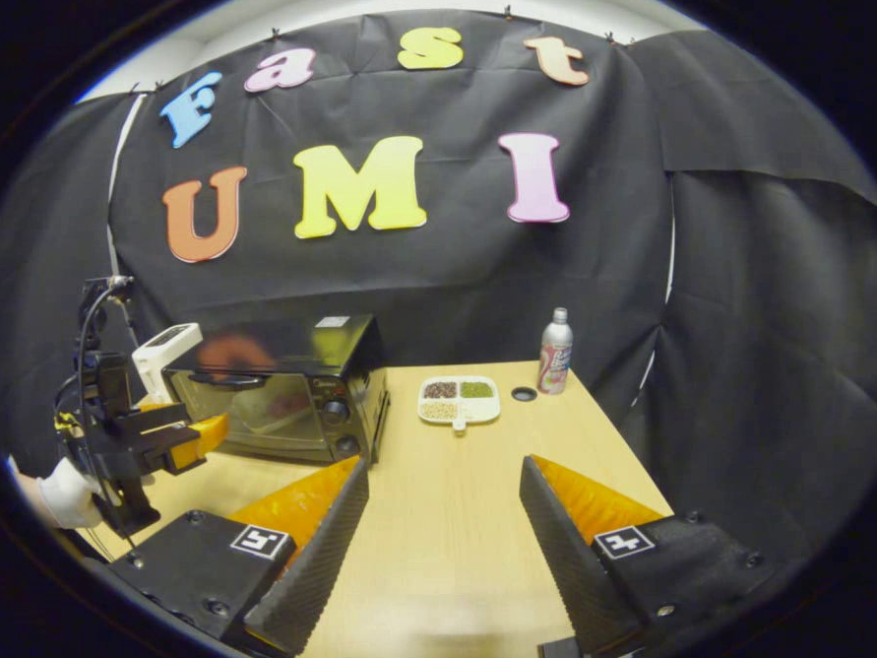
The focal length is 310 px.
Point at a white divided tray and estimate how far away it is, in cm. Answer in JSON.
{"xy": [471, 409], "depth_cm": 58.0}
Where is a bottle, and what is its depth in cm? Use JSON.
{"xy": [559, 337], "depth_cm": 57.8}
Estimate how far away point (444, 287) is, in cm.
77.6
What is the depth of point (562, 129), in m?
0.607
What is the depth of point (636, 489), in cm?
34.4
